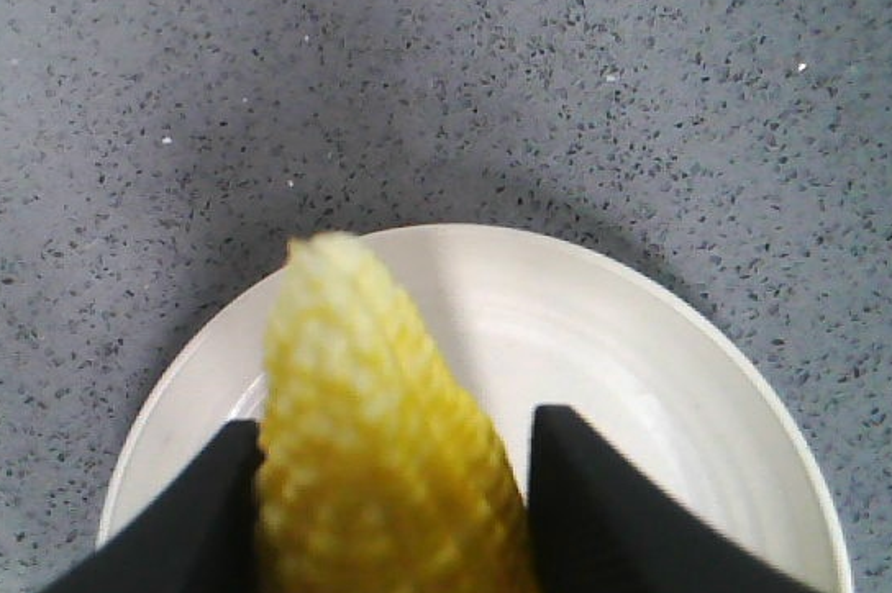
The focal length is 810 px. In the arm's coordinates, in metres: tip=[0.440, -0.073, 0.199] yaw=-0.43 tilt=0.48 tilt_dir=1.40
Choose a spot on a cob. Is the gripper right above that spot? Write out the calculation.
Cob: at (379, 459)
Where the gripper would land: (394, 464)
Offset right in the picture ≈ 0.000 m
Offset up in the picture ≈ 0.004 m
Picture right, in the arm's axes = (cos(yaw), sin(yaw)) = (cos(-0.43), sin(-0.43)) = (0.909, -0.417)
Picture up, in the arm's axes = (-sin(yaw), cos(yaw)) = (0.417, 0.909)
Move = offset right · picture right + offset up · picture up = 0.000 · (0.909, -0.417) + 0.004 · (0.417, 0.909) = (0.002, 0.004) m
Goal = tip + move = (0.440, -0.073) + (0.002, 0.004) = (0.442, -0.069) m
Distance to move = √(0.002² + 0.004²) = 0.004 m
Lined up (within 0.02 m)? 0.004 < 0.02, so yes
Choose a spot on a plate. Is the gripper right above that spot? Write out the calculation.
Plate: at (625, 348)
Where the gripper would land: (394, 464)
Offset right in the picture ≈ 0.052 m
Offset up in the picture ≈ 0.015 m
Picture right, in the arm's axes = (cos(yaw), sin(yaw)) = (cos(-0.43), sin(-0.43)) = (0.909, -0.417)
Picture up, in the arm's axes = (-sin(yaw), cos(yaw)) = (0.417, 0.909)
Move = offset right · picture right + offset up · picture up = 0.052 · (0.909, -0.417) + 0.015 · (0.417, 0.909) = (0.054, -0.008) m
Goal = tip + move = (0.440, -0.073) + (0.054, -0.008) = (0.494, -0.081) m
Distance to move = √(0.054² + (-0.008)²) = 0.055 m
Lined up (within 0.02 m)? 0.055 ≥ 0.02, so no
